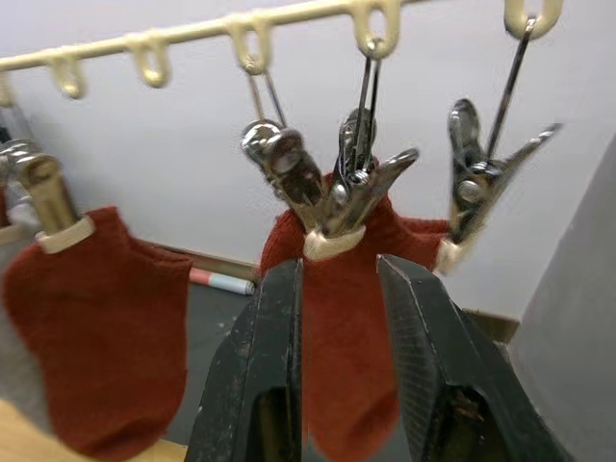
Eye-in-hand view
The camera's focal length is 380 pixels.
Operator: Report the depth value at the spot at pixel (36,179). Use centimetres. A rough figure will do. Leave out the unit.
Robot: 17
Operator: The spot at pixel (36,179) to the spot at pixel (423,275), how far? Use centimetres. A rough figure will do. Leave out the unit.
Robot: 17
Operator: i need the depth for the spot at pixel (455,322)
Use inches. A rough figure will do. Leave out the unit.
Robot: 3
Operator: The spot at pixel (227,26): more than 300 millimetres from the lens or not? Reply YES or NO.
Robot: NO
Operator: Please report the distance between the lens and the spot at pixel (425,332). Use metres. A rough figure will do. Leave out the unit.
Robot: 0.07
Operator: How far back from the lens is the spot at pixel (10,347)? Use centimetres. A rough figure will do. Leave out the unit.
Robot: 20
